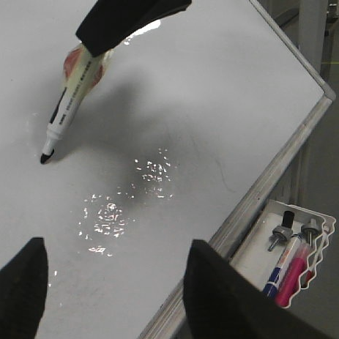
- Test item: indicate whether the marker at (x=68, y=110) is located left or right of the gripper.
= left
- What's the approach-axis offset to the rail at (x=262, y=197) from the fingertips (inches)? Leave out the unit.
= 10
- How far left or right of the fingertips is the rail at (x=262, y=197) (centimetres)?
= 16 right
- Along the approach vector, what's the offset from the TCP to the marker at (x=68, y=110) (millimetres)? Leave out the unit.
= 167
